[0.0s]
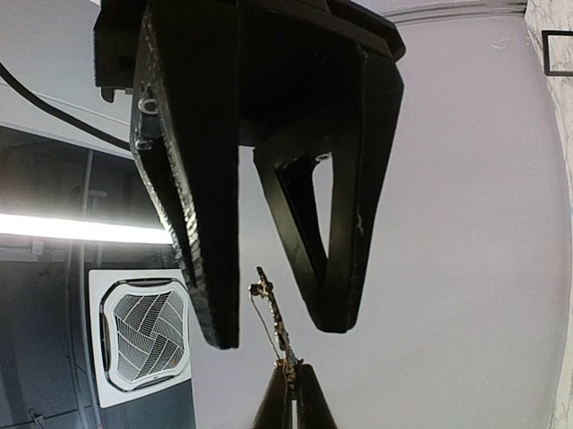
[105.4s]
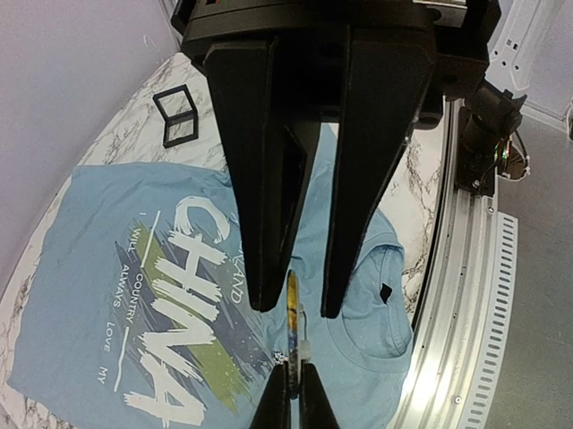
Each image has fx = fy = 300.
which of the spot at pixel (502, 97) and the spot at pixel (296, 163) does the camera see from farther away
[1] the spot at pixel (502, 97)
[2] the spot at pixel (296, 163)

1

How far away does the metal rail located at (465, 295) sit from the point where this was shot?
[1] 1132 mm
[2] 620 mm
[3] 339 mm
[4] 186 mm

3

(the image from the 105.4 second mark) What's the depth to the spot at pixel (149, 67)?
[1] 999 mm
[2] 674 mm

2

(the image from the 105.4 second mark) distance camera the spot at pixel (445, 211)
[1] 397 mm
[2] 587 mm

1

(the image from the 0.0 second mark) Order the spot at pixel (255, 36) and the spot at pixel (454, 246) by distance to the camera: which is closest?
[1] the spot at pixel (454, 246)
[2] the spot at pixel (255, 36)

2

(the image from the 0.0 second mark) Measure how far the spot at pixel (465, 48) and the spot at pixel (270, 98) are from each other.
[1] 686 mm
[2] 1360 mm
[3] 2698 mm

1

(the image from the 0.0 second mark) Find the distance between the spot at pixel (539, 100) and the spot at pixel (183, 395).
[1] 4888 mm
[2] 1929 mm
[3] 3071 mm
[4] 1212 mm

3

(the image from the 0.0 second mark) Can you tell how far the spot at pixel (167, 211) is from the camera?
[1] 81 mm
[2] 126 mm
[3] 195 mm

1

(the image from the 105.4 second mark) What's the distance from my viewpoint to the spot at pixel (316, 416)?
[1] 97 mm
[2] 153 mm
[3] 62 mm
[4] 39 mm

3

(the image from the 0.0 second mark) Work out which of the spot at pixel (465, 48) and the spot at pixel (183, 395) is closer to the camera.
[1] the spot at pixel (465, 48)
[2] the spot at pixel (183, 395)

1

